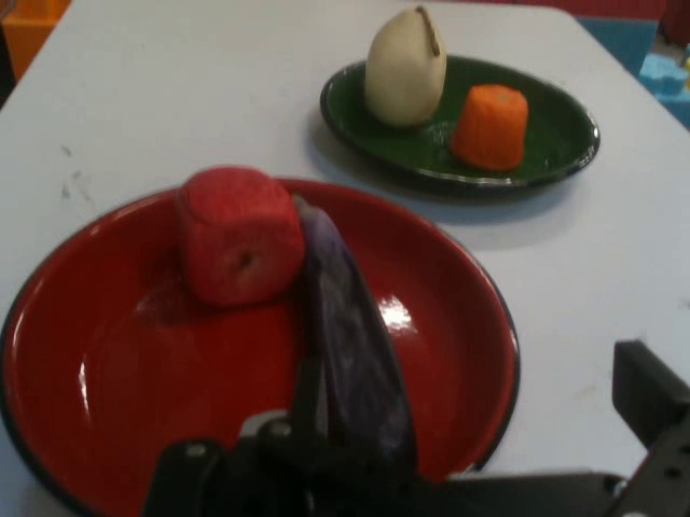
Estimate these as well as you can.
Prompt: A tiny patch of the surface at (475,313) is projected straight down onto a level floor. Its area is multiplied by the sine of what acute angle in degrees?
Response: 29

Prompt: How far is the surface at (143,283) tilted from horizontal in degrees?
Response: 22

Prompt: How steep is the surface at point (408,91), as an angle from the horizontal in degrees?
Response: 89

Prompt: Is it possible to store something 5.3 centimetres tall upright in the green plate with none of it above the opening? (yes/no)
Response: No.

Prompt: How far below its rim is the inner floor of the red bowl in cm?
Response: 3.6

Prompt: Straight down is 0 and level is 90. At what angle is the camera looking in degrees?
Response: 51

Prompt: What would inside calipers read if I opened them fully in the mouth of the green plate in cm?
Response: 20.5

